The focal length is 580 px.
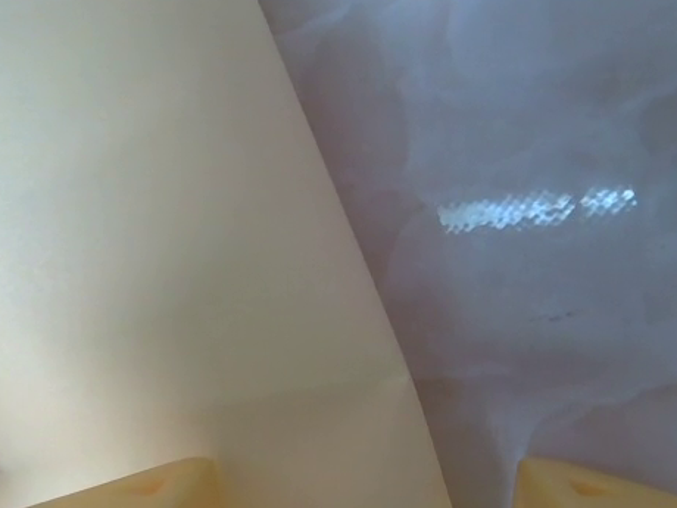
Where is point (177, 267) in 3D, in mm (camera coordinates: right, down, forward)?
(-25, 2, 90)

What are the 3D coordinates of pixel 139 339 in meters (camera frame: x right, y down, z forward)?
(-0.032, 0.014, 0.093)

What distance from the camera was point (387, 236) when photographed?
9.9cm

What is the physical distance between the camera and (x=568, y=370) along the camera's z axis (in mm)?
86

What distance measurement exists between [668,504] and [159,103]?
8.9 cm

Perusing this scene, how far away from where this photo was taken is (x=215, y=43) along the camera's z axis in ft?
0.286

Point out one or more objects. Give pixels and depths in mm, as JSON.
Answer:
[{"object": "paper", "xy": [84, 202], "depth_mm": 91}]

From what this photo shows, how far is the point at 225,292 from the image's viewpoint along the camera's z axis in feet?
0.294

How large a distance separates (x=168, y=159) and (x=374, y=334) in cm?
4.1

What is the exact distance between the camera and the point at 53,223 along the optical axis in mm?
93

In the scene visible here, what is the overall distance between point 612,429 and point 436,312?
32 mm

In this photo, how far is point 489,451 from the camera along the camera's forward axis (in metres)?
0.095

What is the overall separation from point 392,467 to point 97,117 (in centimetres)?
7.0

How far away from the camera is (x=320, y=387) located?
0.089m

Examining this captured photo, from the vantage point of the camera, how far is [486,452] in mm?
95
